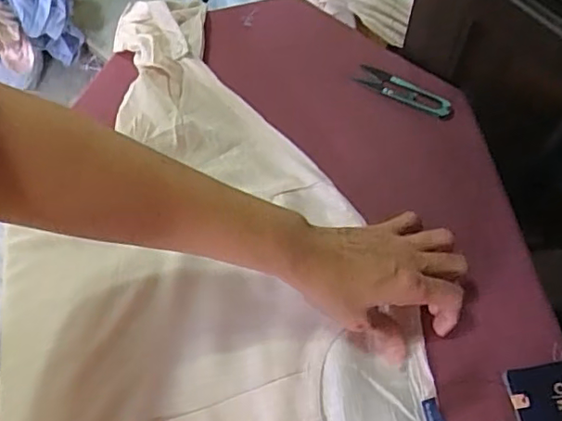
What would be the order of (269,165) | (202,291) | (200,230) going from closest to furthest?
(200,230), (202,291), (269,165)

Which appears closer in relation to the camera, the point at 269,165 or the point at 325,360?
the point at 325,360

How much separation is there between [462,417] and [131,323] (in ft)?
0.909

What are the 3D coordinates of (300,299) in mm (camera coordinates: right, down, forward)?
(16, 74, 474)

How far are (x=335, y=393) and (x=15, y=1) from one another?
3.919 feet

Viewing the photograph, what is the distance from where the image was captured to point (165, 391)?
457 millimetres

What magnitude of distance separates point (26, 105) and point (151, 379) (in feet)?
0.805

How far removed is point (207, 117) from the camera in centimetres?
55.3

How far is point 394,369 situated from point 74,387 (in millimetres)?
261

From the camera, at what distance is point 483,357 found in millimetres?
453

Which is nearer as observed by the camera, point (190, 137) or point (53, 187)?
point (53, 187)

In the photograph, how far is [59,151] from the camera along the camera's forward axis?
33.4 centimetres

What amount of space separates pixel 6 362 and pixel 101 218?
0.701 ft

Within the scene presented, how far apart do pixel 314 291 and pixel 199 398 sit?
0.449 feet

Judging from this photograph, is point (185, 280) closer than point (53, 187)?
No

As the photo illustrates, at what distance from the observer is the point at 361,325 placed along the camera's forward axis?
0.423 m

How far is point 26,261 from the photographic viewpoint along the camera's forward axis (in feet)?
1.706

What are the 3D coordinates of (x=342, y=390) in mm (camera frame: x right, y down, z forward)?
(48, 141, 446)

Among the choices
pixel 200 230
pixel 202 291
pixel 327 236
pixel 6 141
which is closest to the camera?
pixel 6 141

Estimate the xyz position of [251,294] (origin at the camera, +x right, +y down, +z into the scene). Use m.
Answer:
(-0.025, 0.071, 0.481)

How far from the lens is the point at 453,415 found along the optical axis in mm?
427

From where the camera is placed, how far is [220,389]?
453 millimetres

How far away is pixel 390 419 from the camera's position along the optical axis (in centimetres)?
43.4
